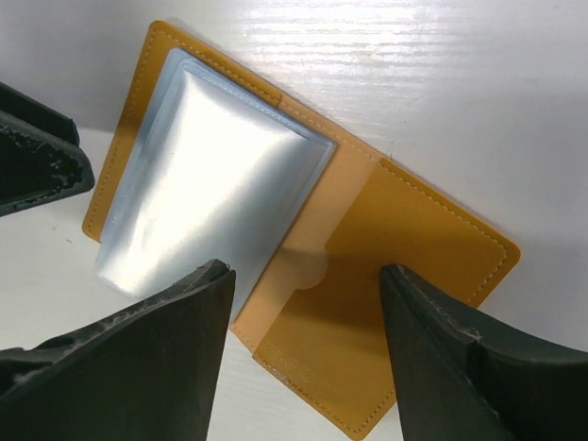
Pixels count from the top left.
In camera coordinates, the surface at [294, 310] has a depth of 18.0 centimeters.
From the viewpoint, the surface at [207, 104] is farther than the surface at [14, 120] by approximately 4.0 centimeters.
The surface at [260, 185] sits 16.2 centimeters from the camera.
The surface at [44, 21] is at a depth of 17.9 centimeters.
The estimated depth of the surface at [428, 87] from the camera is 13.8 centimeters.
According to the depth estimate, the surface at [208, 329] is 11.8 centimeters from the camera.
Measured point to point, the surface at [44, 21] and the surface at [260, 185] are 12.0 centimeters apart.
